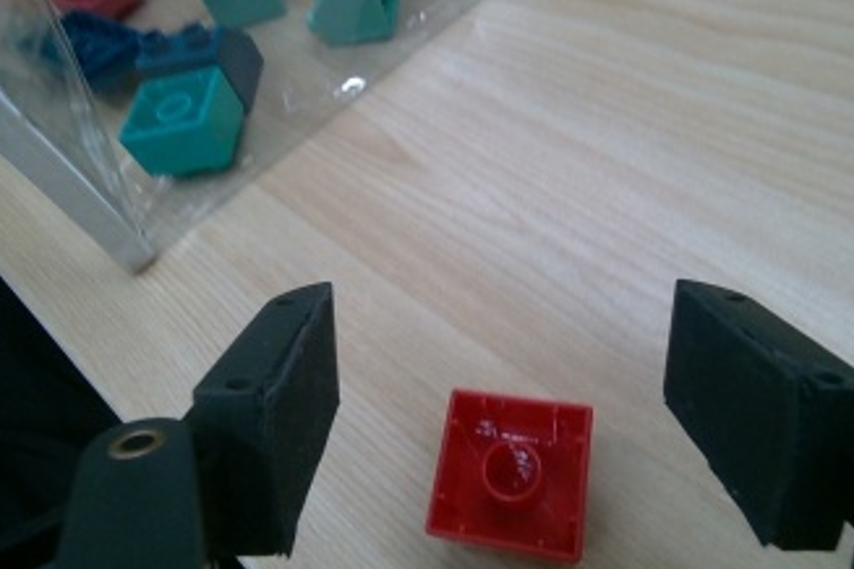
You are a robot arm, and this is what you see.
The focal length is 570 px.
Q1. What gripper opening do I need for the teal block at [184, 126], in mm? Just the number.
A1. 41

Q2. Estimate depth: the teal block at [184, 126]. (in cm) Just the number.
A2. 19.2

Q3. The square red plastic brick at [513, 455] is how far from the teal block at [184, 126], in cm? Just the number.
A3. 15.3

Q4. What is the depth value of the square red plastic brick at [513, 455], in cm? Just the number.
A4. 12.8

